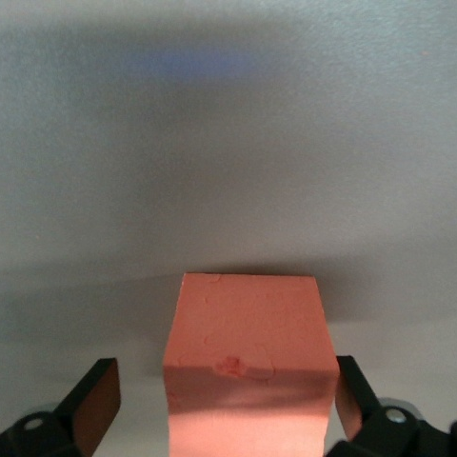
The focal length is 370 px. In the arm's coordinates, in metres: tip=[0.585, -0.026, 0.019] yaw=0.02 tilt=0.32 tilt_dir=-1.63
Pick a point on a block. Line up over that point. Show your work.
Block: pixel (250, 367)
Going straight down, the gripper lands at: (227, 364)
Error right in the picture ≈ 0.011 m
Error up in the picture ≈ 0.028 m
Picture right, in the arm's axes = (cos(yaw), sin(yaw)) = (cos(0.02), sin(0.02)) = (1.000, 0.020)
Picture up, in the arm's axes = (-sin(yaw), cos(yaw)) = (-0.020, 1.000)
Move = error right × picture right + error up × picture up = 0.011 × (1.000, 0.020) + 0.028 × (-0.020, 1.000) = (0.010, 0.028) m
New position = tip + move = (0.585, -0.026) + (0.010, 0.028) = (0.595, 0.002) m
Distance to move = √(0.010² + 0.028²) = 0.030 m
Lined up already (within 0.02 m)? 0.030 ≥ 0.02, so no
